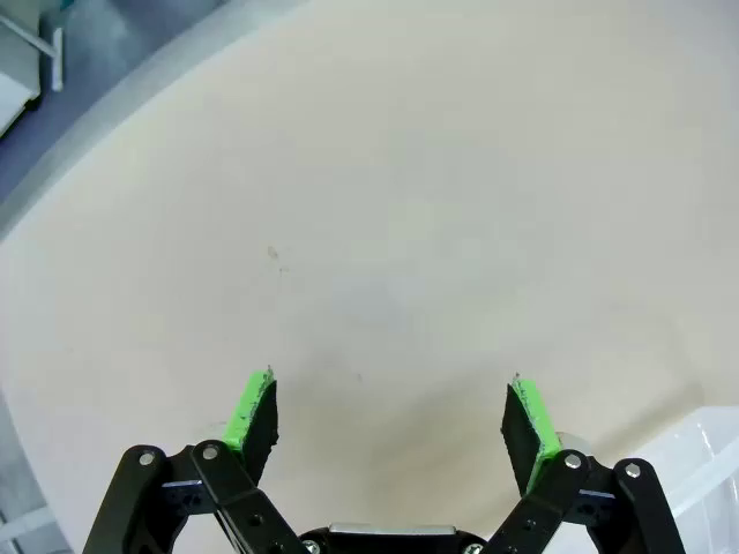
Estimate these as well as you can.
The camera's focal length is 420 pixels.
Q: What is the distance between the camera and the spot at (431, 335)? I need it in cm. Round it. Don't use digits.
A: Twenty-four centimetres
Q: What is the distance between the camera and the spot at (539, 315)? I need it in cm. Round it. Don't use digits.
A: Twenty-three centimetres
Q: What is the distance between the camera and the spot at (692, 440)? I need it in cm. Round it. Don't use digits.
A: Twenty centimetres
